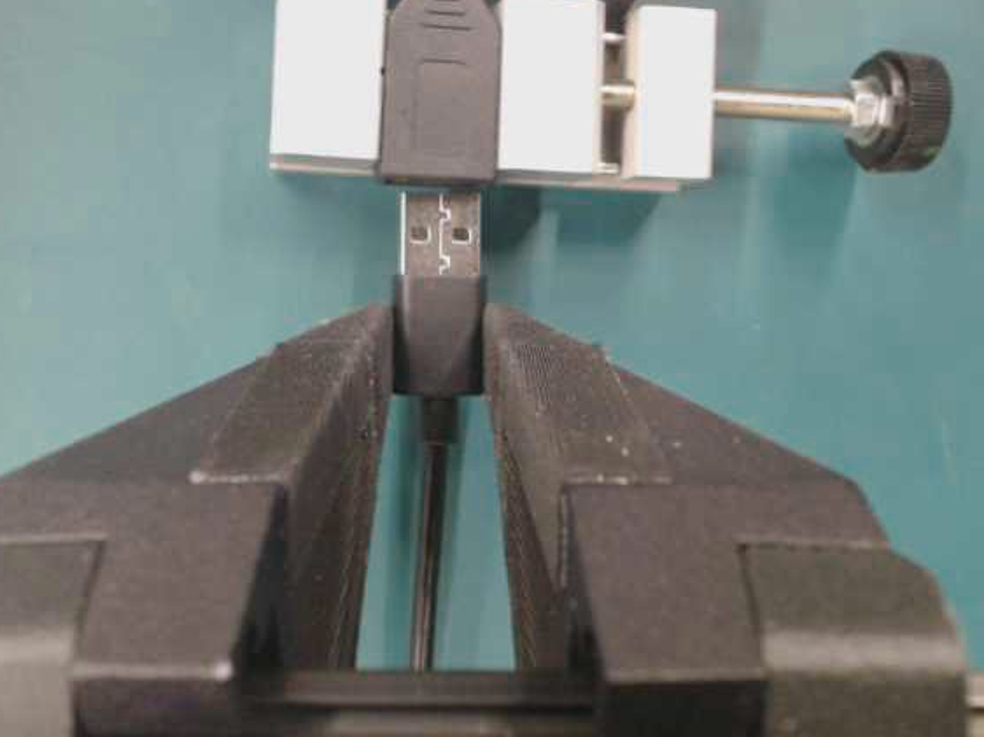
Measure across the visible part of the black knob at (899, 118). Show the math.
Actual size ≈ 1.9 cm
Endpoints: (896, 170), (905, 54)
Size in pixels = √((905 − 896)² + (170 − 54)²) = 116 px
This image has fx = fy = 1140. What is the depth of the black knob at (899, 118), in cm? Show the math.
Depth = focal length × actual size / size in pixels = 1140 × 1.9 / 116 = 18.7 cm
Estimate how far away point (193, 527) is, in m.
0.079
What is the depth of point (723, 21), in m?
0.198
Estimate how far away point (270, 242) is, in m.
0.183
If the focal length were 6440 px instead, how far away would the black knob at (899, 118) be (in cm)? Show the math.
Depth = focal length × actual size / size in pixels = 6440 × 1.9 / 116 = 105.5 cm
